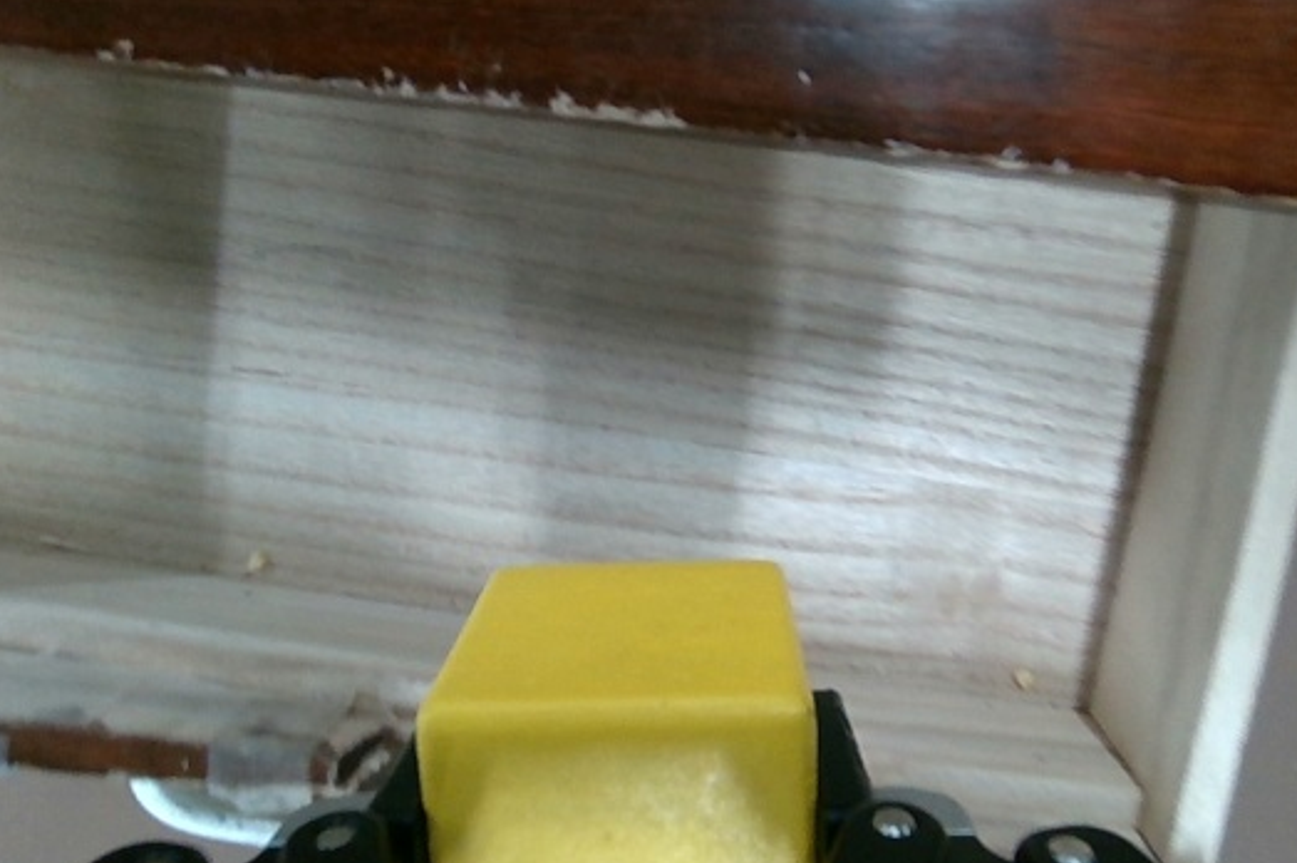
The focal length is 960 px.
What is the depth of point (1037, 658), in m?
0.248
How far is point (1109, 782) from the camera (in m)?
0.218
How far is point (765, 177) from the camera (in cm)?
23.8
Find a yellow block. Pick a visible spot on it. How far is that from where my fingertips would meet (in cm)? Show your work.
Where the fingertips would meet: at (637, 737), depth ≈ 16.4 cm
Yellow block: at (621, 712), depth ≈ 11.9 cm
Ahead = object depth - fingertip depth = 11.9 - 16.4 = -4.5 cm
Right of the fingertips ≈ 0.1 cm
Down from the fingertips ≈ -1.9 cm
Distance = √(ahead² + right² + down²) = √((-4.5)² + 0.1² + (-1.9)²) = 4.9 cm
